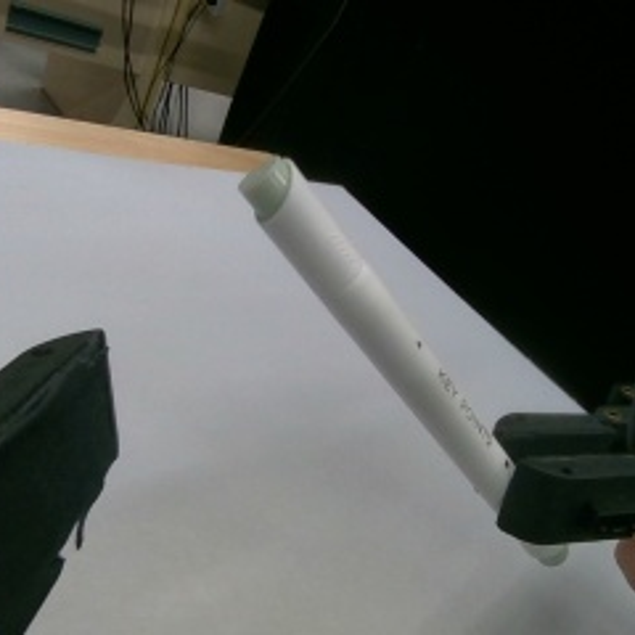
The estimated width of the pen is 0.5 inches.
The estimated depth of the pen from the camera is 4.8 inches.
